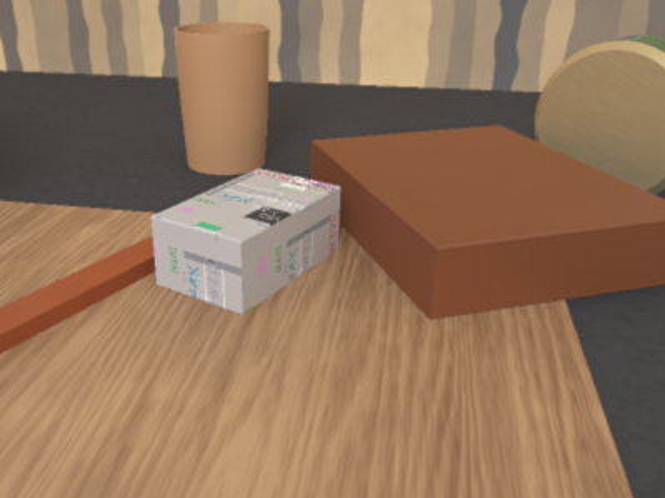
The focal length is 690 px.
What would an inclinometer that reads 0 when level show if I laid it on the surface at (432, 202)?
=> 0 degrees.
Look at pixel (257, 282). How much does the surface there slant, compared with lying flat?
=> 90 degrees.
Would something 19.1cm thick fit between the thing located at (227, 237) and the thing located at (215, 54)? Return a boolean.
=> False
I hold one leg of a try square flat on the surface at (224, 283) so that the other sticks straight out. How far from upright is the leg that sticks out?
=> 90 degrees.
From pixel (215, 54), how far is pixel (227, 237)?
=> 17.5cm.
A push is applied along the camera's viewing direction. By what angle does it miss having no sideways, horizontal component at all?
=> 66 degrees.
